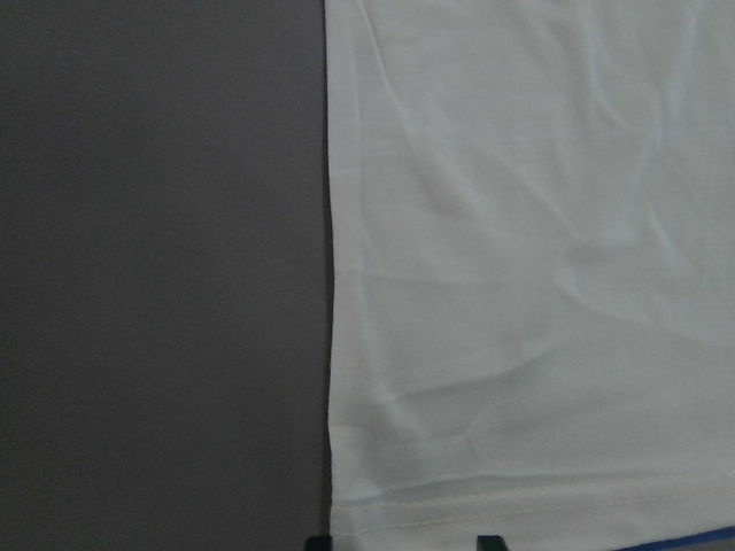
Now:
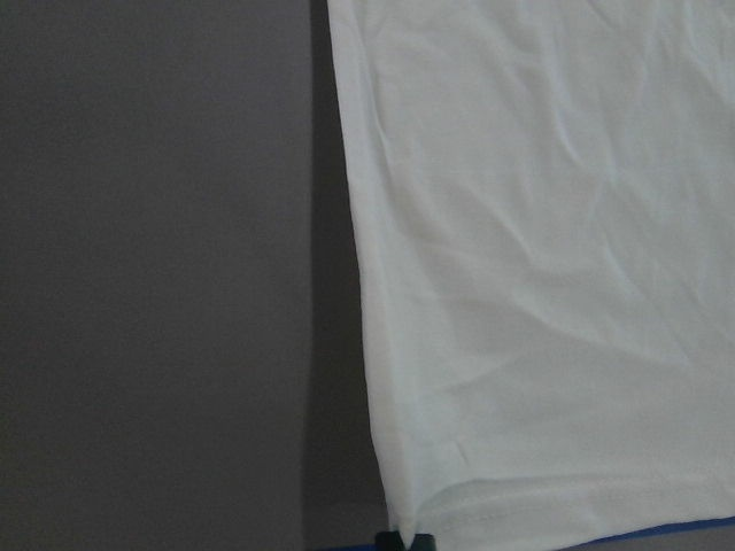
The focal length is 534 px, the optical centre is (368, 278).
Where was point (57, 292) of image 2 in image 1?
[68, 303]
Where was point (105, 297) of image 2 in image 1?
[127, 307]
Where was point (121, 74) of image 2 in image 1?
[134, 20]
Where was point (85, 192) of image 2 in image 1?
[97, 173]
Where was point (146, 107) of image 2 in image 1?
[167, 61]
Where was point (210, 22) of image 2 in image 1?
out of view
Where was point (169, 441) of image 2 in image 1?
[216, 489]
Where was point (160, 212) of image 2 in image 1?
[191, 195]
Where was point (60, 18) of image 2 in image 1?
out of view
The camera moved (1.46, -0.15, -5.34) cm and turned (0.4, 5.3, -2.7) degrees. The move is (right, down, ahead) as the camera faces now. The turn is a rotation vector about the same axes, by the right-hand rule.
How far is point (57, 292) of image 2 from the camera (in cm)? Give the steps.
Match in image 1: (68, 303)
Lens distortion: small
Without the rotation = (68, 303) rotated by (-0.4, -5.3, 2.7) degrees = (-2, 292)
Shift in x = -2 − 57 = -59 px
Pixels from centre = -2 − 368 = -370 px
Depth = (focal length × move right − pixels from centre × move ahead) ÷ shift = (534 × 1.46 − (-370) × (-5.34)) ÷ (-59) = (779.64 − 1975.8) ÷ (-59) = -1196.16 ÷ (-59) = 20.3 cm
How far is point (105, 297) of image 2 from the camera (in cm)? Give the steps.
Match in image 1: (127, 307)
Lens distortion: small
Without the rotation = (127, 307) rotated by (-0.4, -5.3, 2.7) degrees = (63, 299)
Shift in x = 63 − 105 = -42 px
Pixels from centre = 63 − 368 = -305 px
Depth = (focal length × move right − pixels from centre × move ahead) ÷ shift = (534 × 1.46 − (-305) × (-5.34)) ÷ (-42) = (779.64 − 1628.7) ÷ (-42) = -849.06 ÷ (-42) = 20.2 cm
